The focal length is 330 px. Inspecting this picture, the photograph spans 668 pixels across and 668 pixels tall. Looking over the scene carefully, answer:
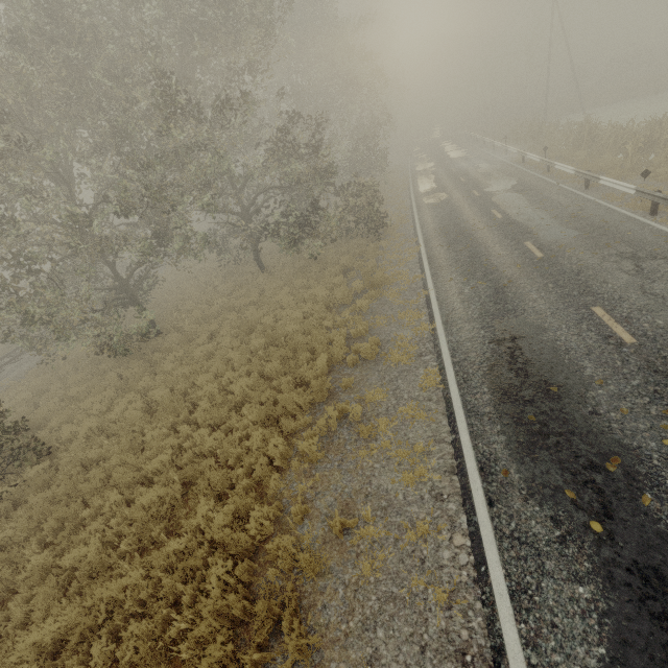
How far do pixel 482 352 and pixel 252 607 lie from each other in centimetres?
682

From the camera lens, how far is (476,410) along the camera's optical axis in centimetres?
676

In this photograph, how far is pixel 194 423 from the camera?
9875 mm

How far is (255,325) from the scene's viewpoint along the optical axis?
1364 cm

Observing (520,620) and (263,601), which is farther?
(263,601)

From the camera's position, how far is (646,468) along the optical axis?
4875 millimetres

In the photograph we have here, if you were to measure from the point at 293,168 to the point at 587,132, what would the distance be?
18.5 meters

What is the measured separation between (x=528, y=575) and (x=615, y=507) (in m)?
1.57

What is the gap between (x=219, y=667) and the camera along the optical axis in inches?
174

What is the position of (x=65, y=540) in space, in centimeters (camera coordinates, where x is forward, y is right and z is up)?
(741, -597, -458)

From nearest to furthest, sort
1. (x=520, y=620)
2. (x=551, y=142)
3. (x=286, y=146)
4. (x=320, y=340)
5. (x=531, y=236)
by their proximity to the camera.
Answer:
(x=520, y=620) < (x=320, y=340) < (x=531, y=236) < (x=286, y=146) < (x=551, y=142)

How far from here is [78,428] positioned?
10109mm

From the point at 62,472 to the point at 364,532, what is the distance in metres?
8.84

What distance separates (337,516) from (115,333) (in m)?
11.6

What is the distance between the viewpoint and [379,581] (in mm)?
4910

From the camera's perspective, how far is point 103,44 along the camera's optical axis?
1166 centimetres

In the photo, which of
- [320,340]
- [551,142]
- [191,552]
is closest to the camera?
[191,552]

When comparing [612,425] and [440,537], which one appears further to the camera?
[612,425]

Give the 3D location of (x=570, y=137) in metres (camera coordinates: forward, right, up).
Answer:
(21.95, 15.54, 12.93)

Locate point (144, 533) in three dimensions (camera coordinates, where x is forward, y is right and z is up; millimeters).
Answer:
(6738, -3822, -4032)

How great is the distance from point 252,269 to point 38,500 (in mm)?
15126

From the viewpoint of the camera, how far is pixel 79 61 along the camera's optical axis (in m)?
11.6

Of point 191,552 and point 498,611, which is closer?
point 498,611
